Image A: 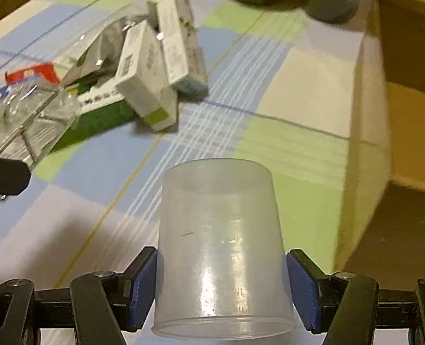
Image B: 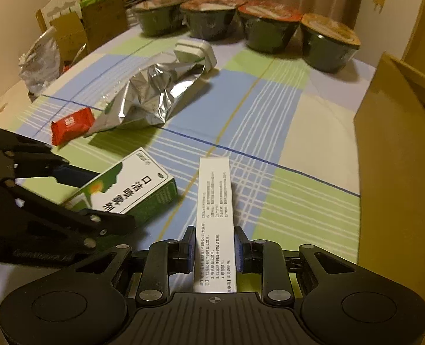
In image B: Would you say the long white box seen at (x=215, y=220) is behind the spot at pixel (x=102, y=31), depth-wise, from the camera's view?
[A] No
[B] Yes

A

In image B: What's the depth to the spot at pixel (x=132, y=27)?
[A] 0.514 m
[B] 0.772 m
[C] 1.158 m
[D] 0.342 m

C

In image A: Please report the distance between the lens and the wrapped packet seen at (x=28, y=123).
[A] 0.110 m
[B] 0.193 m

B

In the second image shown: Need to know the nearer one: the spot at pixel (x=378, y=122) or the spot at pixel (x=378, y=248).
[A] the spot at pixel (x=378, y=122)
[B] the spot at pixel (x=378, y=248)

B

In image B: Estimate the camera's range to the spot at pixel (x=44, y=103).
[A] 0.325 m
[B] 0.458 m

A

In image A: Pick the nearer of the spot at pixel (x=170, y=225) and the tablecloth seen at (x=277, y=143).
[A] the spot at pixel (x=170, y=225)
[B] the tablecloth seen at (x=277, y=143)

A

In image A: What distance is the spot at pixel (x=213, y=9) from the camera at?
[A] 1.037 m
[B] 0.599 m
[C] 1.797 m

B

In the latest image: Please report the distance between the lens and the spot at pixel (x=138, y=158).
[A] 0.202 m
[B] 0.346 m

A

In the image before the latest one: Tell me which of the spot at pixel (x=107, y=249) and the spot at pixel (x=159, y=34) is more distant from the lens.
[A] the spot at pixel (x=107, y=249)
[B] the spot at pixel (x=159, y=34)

B

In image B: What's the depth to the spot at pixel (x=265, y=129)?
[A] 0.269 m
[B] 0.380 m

A

